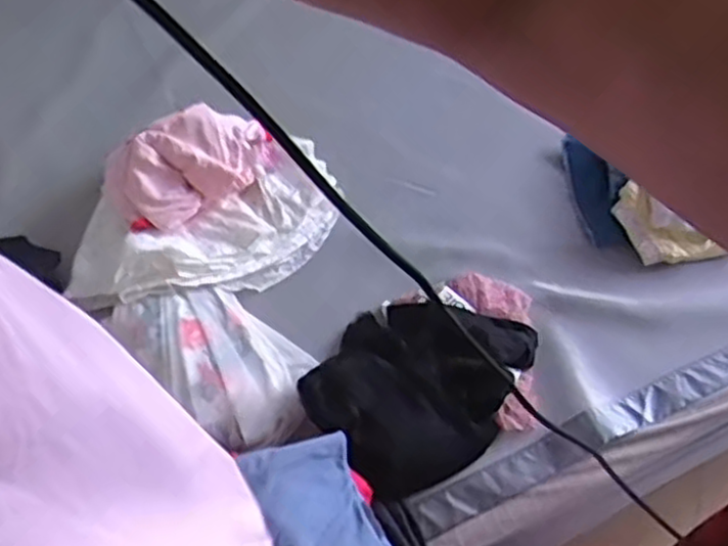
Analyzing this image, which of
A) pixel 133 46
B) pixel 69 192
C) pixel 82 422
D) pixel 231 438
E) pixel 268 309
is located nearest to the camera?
pixel 82 422

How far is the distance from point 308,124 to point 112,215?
37.2 cm

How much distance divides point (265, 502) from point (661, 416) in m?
0.577

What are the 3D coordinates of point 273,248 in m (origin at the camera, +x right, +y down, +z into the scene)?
(-0.153, -0.041, 1.251)

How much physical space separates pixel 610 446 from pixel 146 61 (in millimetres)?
1039

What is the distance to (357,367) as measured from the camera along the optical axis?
1.056 meters

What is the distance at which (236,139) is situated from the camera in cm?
129.7

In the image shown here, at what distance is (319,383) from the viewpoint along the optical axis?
1037mm

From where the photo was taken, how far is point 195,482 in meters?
0.663

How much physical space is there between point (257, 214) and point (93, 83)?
431mm

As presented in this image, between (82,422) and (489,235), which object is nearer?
(82,422)

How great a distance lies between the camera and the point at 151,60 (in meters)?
1.373

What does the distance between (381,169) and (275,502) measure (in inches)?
25.96

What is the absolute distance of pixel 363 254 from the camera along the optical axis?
1.205 meters

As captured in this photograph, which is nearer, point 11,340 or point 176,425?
point 11,340

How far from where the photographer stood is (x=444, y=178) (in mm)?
1267

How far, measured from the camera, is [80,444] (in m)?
0.480

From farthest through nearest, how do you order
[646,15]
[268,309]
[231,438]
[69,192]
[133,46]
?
[69,192], [133,46], [268,309], [231,438], [646,15]

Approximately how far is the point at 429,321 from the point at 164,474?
0.575 m

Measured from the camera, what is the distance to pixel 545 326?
3.691 feet

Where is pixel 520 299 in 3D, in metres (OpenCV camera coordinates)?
(0.242, 0.040, 1.141)

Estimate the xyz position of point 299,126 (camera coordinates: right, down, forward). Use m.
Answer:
(-0.116, -0.262, 1.321)

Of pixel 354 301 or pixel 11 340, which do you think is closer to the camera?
pixel 11 340
